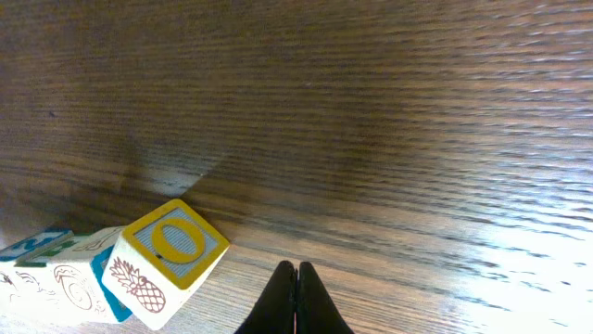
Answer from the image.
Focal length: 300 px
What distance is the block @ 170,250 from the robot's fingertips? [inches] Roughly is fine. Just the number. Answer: 2
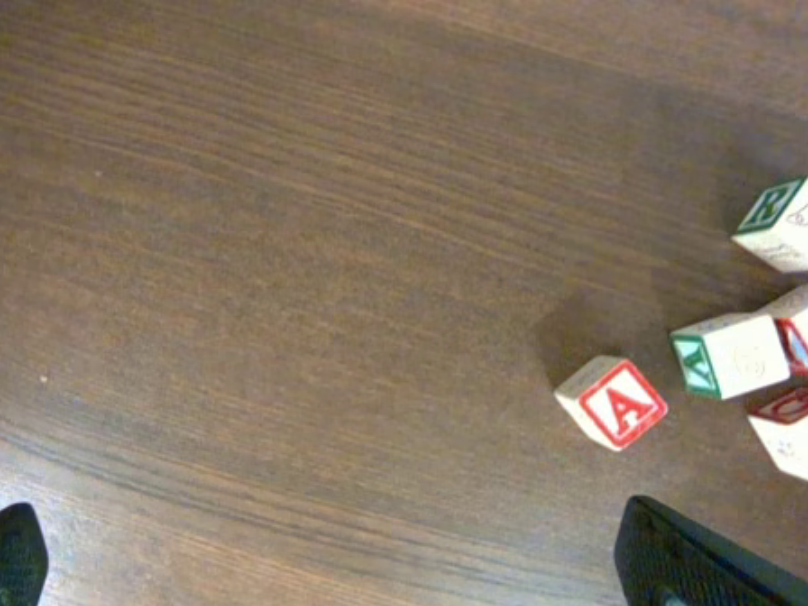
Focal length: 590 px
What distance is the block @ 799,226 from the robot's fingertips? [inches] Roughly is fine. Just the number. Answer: 10
